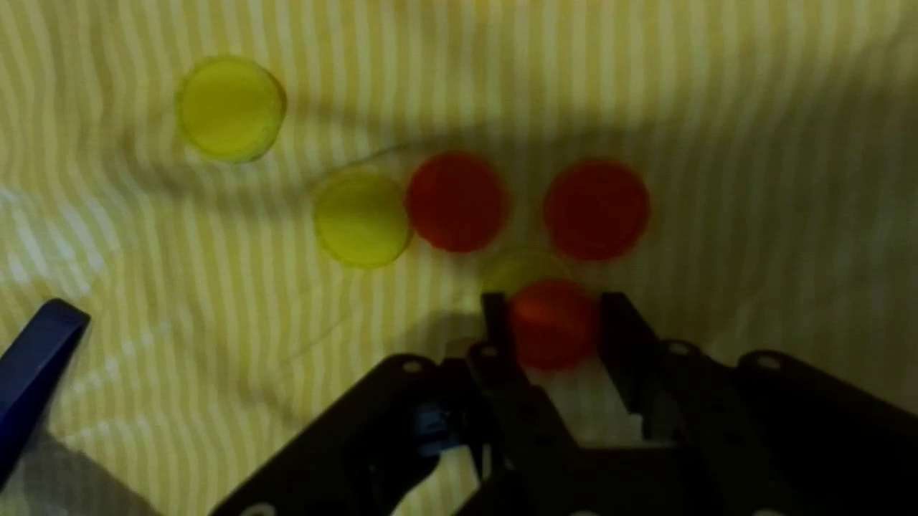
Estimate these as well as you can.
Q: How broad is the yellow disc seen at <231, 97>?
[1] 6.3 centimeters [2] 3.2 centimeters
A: 2
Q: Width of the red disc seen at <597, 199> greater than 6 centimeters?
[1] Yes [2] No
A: 2
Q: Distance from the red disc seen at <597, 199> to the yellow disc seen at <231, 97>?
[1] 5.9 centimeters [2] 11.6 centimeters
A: 2
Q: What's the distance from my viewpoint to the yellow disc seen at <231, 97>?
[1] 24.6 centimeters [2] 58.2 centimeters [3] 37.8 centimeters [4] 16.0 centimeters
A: 4
